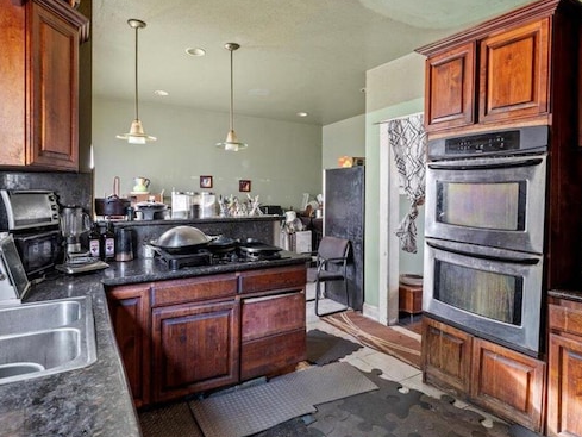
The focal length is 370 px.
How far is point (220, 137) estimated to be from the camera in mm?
6425

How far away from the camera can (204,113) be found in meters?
6.22

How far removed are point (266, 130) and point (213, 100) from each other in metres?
1.49

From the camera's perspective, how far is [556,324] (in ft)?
6.36

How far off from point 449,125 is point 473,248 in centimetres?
80

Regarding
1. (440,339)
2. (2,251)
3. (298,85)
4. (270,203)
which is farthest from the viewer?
(270,203)

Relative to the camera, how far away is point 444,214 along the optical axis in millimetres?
2428

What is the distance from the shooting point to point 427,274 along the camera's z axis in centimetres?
256

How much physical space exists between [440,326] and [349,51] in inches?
101

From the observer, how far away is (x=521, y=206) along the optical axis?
6.57ft

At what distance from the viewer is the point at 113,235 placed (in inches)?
103

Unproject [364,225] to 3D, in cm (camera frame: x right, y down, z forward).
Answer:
(83, 8, 416)

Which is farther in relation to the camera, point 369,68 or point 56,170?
point 369,68

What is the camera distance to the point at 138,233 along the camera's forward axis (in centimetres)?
274

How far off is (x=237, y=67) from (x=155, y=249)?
95.1 inches

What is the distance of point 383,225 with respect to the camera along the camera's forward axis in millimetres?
3865

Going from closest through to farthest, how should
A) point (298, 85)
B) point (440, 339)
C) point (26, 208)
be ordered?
1. point (26, 208)
2. point (440, 339)
3. point (298, 85)

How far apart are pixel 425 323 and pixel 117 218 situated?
7.87 feet

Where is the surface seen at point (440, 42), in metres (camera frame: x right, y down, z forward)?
(0.98, -1.15, 2.39)

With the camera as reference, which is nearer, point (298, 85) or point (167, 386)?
point (167, 386)

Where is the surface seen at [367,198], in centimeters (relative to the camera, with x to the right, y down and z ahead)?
(85, -23, 411)

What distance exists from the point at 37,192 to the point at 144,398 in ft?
4.39

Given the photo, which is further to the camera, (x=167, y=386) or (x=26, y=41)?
(x=167, y=386)
